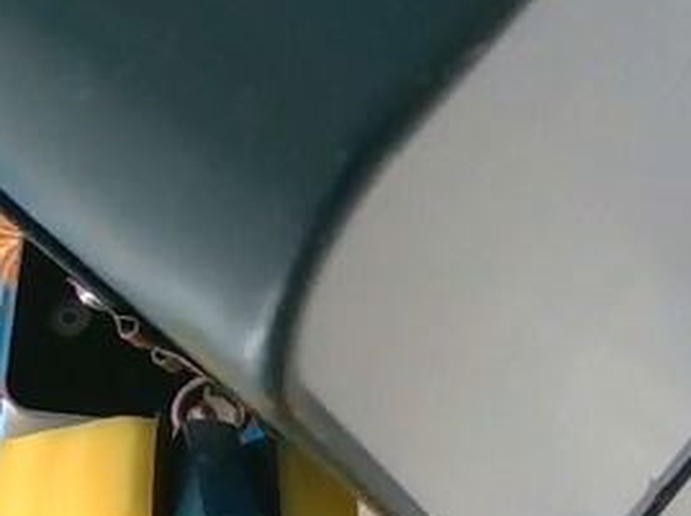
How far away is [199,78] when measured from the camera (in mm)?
58

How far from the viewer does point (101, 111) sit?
6.1 centimetres

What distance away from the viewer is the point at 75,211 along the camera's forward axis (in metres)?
0.066

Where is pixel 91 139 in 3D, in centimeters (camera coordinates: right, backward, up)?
(-1.6, -6.2, 0.7)

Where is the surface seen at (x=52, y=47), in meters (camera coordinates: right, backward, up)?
(-0.018, -0.062, 0.013)

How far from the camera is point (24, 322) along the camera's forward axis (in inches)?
7.65

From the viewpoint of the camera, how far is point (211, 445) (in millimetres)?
113

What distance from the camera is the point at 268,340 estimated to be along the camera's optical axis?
0.060 m

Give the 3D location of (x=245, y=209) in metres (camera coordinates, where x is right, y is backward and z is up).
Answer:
(-0.006, -0.057, 0.003)

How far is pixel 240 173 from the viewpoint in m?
0.057

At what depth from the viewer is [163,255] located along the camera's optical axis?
2.43 inches

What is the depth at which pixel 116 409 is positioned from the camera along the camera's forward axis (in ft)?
0.650
